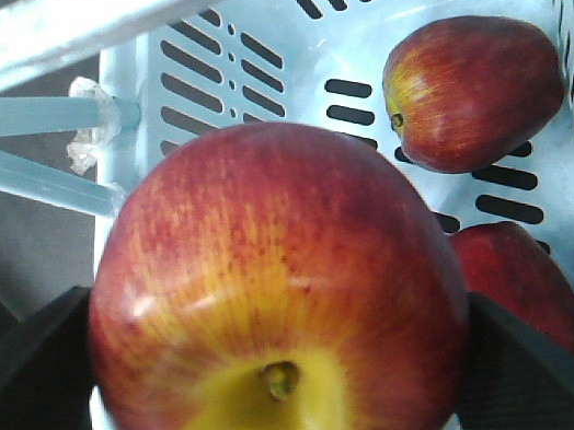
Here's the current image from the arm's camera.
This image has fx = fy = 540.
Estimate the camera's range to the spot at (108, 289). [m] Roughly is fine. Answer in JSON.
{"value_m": 0.09}
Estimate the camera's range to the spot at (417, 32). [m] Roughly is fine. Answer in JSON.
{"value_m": 0.25}
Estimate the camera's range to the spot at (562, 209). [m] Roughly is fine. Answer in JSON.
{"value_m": 0.27}
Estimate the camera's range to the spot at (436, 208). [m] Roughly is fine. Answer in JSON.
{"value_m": 0.30}
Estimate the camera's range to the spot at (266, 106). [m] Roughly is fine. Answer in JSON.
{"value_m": 0.32}
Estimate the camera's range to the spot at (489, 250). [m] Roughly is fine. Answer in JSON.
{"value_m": 0.24}
